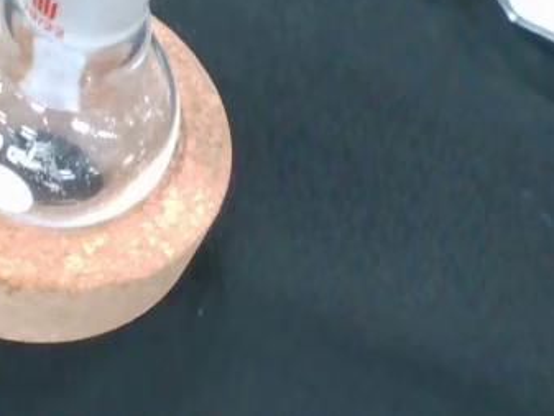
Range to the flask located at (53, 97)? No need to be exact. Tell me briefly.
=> Estimated at 19 centimeters.
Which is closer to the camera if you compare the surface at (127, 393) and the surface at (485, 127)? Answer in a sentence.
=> The surface at (127, 393) sits closer.
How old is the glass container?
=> I can't tell its age from the photo.
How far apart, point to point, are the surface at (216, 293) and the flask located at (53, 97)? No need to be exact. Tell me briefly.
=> Around 7 centimeters, point to point.
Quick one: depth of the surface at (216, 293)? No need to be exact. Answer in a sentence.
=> The surface at (216, 293) sits about 24 centimeters away.
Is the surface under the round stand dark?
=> Yes, it's dark.
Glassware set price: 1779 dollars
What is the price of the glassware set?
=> 1779 dollars
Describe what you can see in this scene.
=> A clear glass flask with a frosted neck and red markings sits on a round, cork-like stand at the left. The stand rests on a dark surface that is mostly empty. Part of a pale, shiny object shows in the top right corner.
